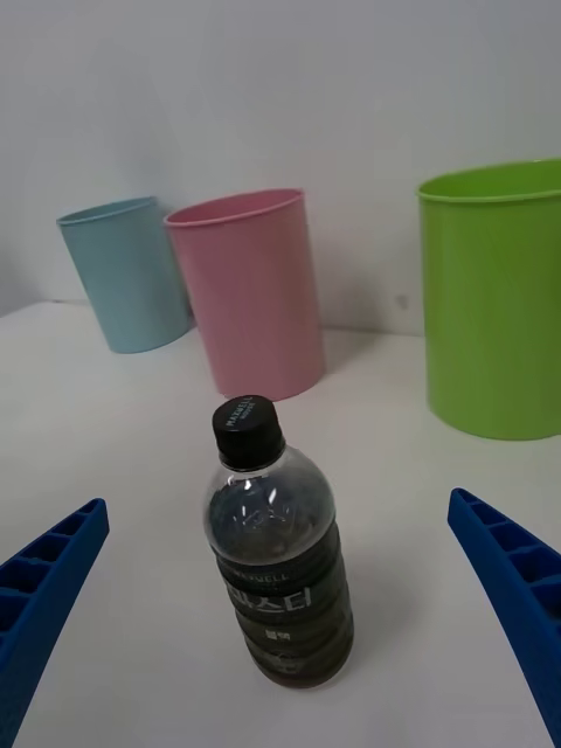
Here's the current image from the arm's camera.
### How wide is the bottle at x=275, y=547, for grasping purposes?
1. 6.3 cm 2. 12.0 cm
1.

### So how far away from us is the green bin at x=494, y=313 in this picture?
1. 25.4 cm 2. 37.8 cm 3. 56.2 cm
2.

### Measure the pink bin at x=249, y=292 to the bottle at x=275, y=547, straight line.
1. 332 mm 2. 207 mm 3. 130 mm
1.

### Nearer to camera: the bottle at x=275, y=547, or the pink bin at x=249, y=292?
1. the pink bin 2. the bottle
2.

